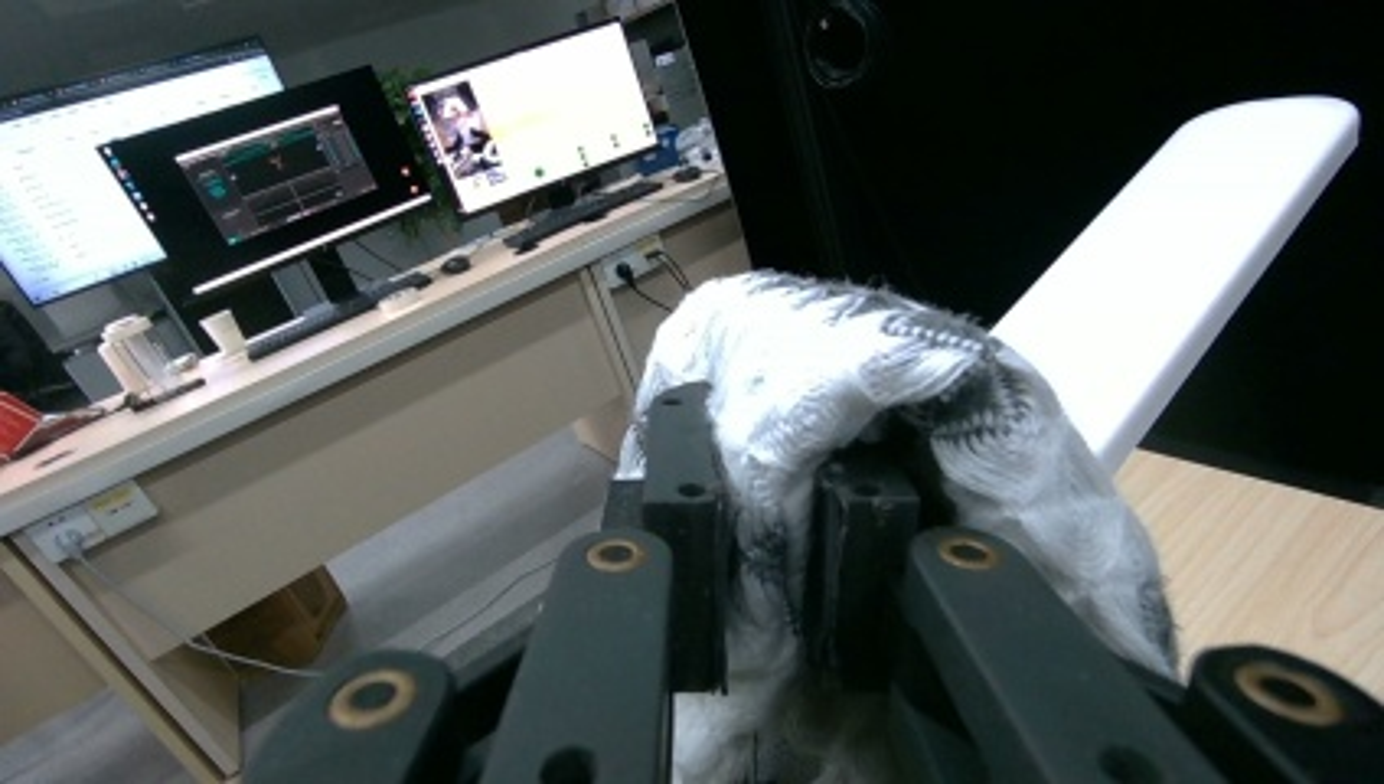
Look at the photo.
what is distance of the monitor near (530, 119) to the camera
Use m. 1.891
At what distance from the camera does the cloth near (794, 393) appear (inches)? 3.3
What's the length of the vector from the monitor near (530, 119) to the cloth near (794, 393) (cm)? 200.0
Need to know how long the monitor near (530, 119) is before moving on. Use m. 0.592
